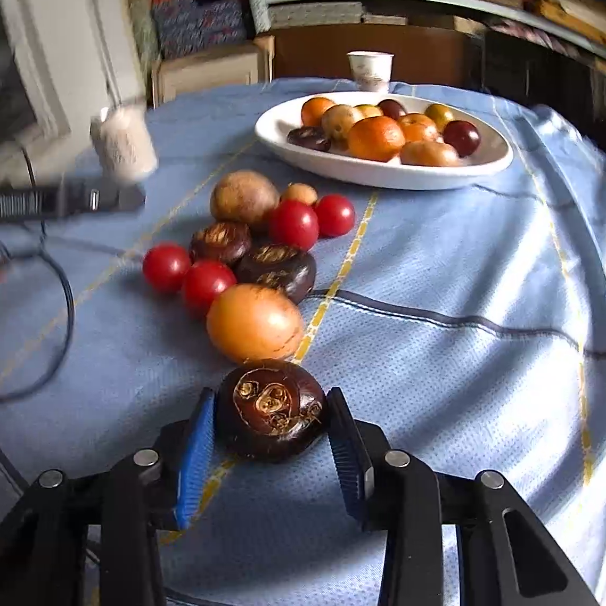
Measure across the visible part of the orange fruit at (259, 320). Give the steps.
Physical size ~ 4.1 cm
Opposite edges: (206, 326), (302, 317)
Size in the image = sqrt((302 - 206)**2 + (326 - 317)**2) = 96 px
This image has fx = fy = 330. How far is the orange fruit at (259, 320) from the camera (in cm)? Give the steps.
Depth = focal length * physical size / size in the image = 330 * 4.1 / 96 = 14.1 cm
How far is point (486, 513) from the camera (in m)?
0.05
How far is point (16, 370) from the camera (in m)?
0.16
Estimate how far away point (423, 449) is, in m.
0.11
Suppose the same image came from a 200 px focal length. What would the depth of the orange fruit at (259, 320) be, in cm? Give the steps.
Depth = focal length * physical size / size in the image = 200 * 4.1 / 96 = 8.5 cm
